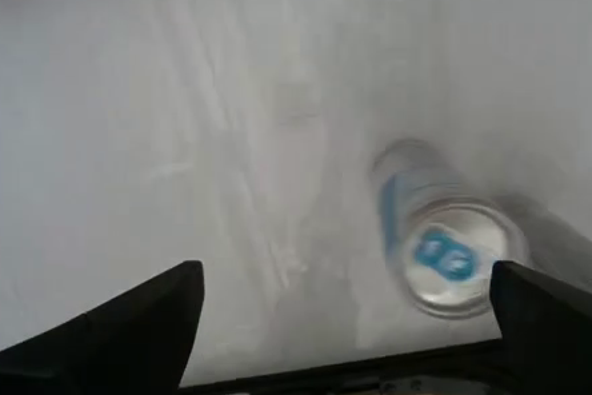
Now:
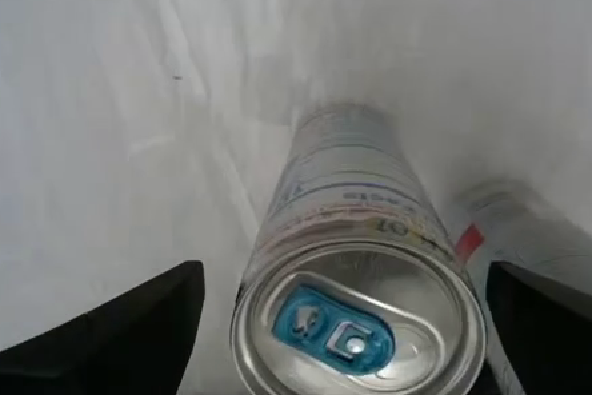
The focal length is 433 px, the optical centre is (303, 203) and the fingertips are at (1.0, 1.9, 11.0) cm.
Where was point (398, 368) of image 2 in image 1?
[477, 279]
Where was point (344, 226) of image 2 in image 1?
[451, 198]
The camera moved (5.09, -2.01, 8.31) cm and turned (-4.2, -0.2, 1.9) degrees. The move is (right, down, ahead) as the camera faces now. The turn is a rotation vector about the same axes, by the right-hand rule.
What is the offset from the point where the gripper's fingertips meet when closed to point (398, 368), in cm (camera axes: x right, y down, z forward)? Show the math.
In image 1: (477, 279)
Lens distortion: small
Corrected for the turn = (477, 279) rotated by (4.2, 0.2, -1.9) degrees = (479, 241)
Parallax in y = 241 − 368 = -127 px
Pixels from centre = 241 − 203 = 38 px
Depth = (focal length × move down − pixels from centre × move ahead) / parallax = (433 × (-2.01) − 38 × 8.31) / (-127) = (-870.33 − 315.78) / (-127) = -1186.11 / (-127) = 9.3 cm
Right of the camera = (x − centre x) × depth / focal length = (398 − 303) × 9.3 / 433 = 2.0 cm
Down from the camera = (y − centre y) × depth / focal length = (368 − 203) × 9.3 / 433 = 3.5 cm
Offset = (right, down, depth) − fingertips = (2.0, 3.5, 9.3) − (1.0, 1.9, 11.0) = (1.0, 1.6, -1.7) cm
If I closed now, would that point be between the fingertips? maybe
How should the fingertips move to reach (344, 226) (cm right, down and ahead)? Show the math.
In image 1: (451, 198)
Lens distortion: small
Corrected for the turn = (451, 198) rotated by (4.2, 0.2, -1.9) degrees = (453, 161)
Parallax in x = 453 − 344 = 109 px
Pixels from centre = 453 − 303 = 150 px
Depth = (focal length × move right − pixels from centre × move ahead) / parallax = (433 × 5.09 − 150 × 8.31) / 109 = (2203.97 − 1246.5) / 109 = 957.47 / 109 = 8.8 cm
Right of the camera = (x − centre x) × depth / focal length = (344 − 303) × 8.8 / 433 = 0.8 cm
Down from the camera = (y − centre y) × depth / focal length = (226 − 203) × 8.8 / 433 = 0.5 cm
Offset = (right, down, depth) − fingertips = (0.8, 0.5, 8.8) − (1.0, 1.9, 11.0) = (-0.2, -1.4, -2.2) cm
If I closed now, would that point be between the fingertips? no
